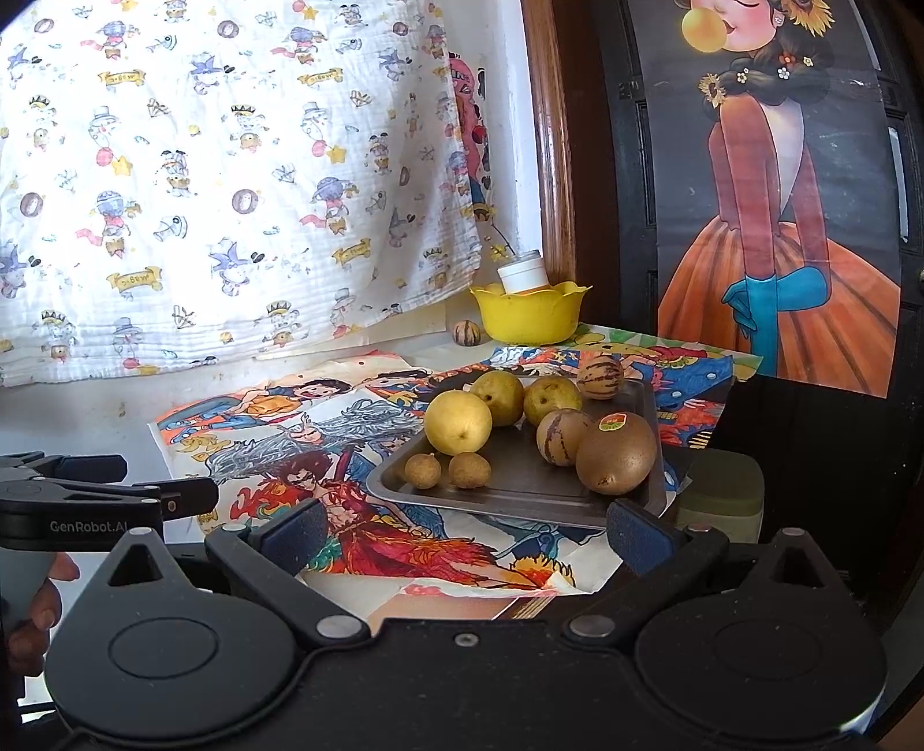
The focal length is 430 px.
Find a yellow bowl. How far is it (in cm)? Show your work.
Location: (543, 316)
Edge pixels: (482, 315), (579, 312)
Size in pixels = √((579 − 482)² + (315 − 312)²) = 97 px
Real size ≈ 17.0 cm
Depth = focal length × real size / size in pixels = 430 × 17.0 / 97 = 75.4 cm
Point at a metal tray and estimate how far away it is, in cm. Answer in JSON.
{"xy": [531, 489], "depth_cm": 30.1}
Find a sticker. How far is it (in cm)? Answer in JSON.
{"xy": [614, 420], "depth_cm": 27.2}
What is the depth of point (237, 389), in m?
0.55
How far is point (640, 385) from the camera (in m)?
0.46
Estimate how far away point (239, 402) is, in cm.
50.9
